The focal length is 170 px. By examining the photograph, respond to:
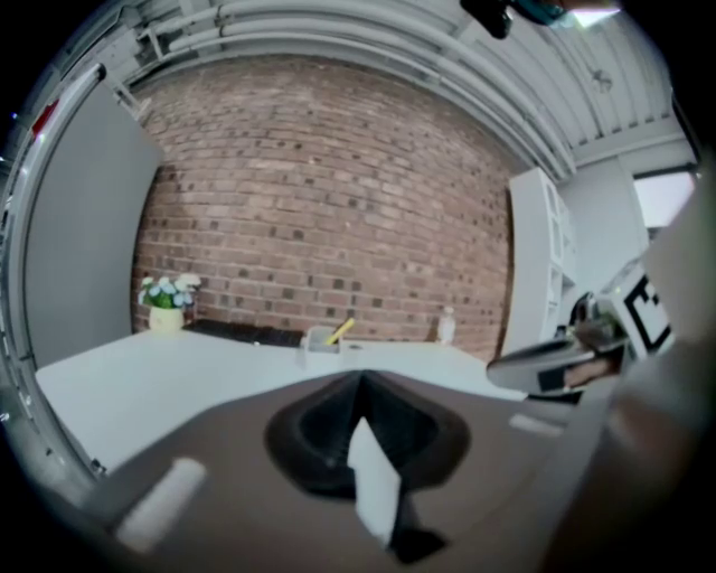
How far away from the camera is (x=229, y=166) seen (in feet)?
1.71

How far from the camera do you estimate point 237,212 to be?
551 mm

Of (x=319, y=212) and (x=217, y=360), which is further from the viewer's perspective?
(x=319, y=212)

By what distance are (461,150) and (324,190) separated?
959 mm

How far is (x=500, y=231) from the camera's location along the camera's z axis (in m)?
0.91

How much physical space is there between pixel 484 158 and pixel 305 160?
1.24 metres

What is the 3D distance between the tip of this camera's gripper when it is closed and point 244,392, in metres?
0.31

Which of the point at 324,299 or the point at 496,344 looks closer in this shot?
the point at 324,299

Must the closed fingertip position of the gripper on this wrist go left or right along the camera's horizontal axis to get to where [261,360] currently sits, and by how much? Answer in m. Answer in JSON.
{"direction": "left", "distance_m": 0.266}

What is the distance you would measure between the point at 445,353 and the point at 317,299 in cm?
57.2

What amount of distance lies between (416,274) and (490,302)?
604mm

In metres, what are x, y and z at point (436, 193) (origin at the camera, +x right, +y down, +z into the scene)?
(0.405, -0.492, 0.766)

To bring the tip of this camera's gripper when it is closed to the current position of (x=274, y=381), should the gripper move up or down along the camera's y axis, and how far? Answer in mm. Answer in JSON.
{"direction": "down", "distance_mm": 153}

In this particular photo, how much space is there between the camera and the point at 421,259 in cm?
75.3

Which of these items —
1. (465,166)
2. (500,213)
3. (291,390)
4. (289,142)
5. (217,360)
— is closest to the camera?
(291,390)

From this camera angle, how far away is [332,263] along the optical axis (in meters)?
0.66

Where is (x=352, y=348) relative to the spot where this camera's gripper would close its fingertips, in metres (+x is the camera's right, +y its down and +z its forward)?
(-0.030, 0.169, 0.480)

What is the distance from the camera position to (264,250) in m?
0.59

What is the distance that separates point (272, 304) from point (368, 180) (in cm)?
66.2

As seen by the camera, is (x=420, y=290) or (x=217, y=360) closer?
(x=217, y=360)

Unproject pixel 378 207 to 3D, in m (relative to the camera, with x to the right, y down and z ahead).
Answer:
(0.086, -0.348, 0.692)

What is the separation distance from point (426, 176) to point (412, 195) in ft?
0.55

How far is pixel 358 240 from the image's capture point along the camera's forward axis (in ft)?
2.22

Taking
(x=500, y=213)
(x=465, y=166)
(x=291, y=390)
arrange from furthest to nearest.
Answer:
(x=500, y=213) → (x=465, y=166) → (x=291, y=390)

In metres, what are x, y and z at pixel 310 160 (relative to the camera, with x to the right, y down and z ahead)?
(-0.208, -0.544, 0.608)

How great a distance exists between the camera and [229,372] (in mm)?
304

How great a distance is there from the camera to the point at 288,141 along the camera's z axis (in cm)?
57.7
